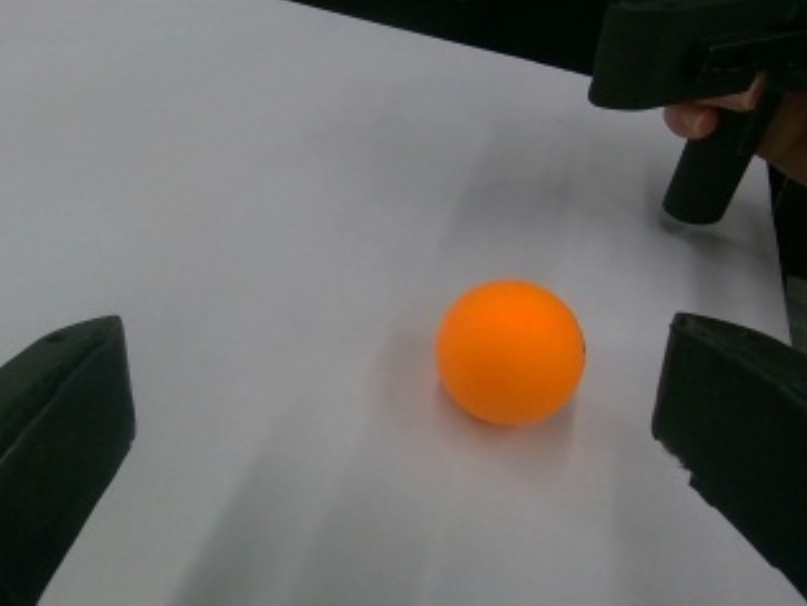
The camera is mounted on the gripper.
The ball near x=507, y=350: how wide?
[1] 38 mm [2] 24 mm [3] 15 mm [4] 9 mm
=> 1
